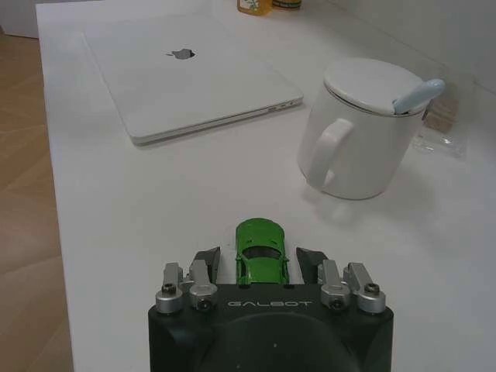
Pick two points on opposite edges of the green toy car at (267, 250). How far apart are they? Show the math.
Real size ≈ 3.3 cm
Edge pixels: (237, 251), (284, 250)
Size in the image = sqrt((284 - 237)^2 + (251 - 250)^2) = 47 px
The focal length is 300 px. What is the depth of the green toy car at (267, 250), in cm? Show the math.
Depth = focal length * real size / size in the image = 300 * 3.3 / 47 = 21.1 cm
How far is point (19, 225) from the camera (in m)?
1.087
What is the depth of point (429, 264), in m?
0.230
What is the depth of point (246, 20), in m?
0.541
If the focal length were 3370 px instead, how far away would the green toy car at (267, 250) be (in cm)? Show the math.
Depth = focal length * real size / size in the image = 3370 * 3.3 / 47 = 236.6 cm
